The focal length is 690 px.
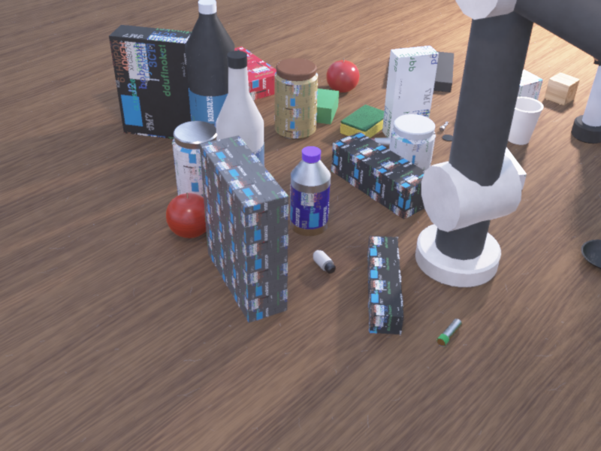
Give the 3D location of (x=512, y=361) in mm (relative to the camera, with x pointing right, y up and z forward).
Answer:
(295, -189, 954)

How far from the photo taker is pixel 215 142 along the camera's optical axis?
100.3 centimetres

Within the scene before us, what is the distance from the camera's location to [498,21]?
2.784 ft

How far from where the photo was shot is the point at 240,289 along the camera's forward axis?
0.999m

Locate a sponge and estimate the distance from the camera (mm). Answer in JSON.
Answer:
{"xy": [363, 122], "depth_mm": 1428}

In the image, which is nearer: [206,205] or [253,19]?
[206,205]

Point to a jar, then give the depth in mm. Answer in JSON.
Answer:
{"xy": [295, 98], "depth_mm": 1362}

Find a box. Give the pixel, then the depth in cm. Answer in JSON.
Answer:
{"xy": [379, 174], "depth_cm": 121.7}

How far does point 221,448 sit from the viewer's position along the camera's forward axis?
0.835 m

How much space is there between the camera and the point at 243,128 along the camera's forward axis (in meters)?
1.067

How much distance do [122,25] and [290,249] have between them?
58.0 centimetres

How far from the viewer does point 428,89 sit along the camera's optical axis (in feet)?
4.537

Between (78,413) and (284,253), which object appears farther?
(284,253)

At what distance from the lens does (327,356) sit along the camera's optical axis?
0.955 m

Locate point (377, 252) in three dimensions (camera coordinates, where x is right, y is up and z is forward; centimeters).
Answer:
(12.1, -4.2, 108.0)

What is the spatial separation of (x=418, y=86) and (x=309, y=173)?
397mm

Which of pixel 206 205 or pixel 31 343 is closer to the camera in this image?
pixel 31 343

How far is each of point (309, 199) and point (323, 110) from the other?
39.8 cm

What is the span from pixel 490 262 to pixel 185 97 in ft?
2.192

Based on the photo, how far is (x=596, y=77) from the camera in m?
1.376

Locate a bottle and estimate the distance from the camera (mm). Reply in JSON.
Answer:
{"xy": [309, 194], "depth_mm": 1117}
